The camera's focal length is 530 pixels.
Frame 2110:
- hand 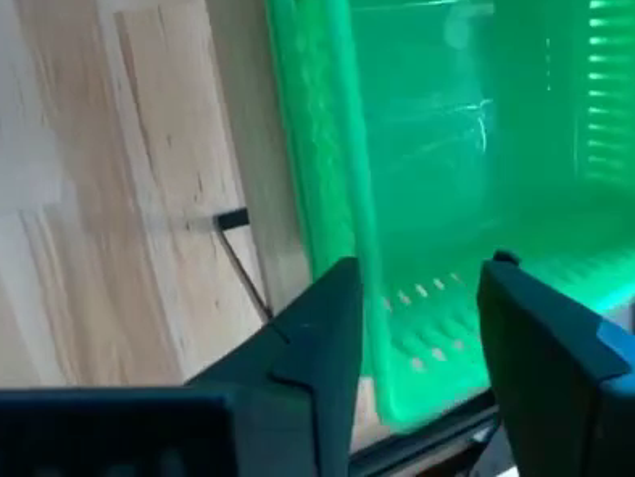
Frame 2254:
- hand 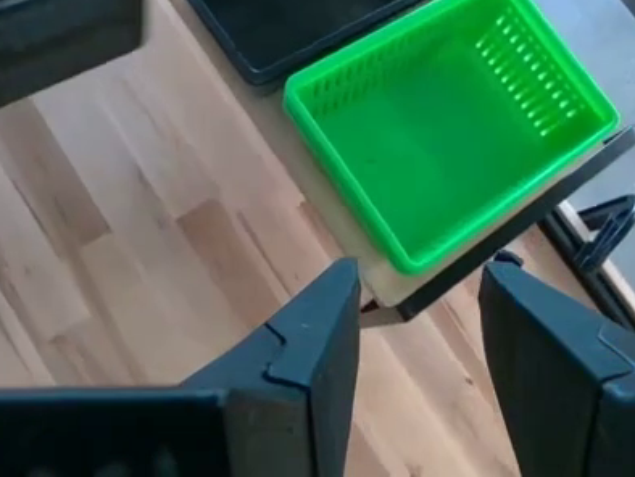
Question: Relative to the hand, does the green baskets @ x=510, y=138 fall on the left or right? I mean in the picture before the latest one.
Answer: right

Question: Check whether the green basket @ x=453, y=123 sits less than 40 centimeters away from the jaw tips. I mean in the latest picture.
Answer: yes

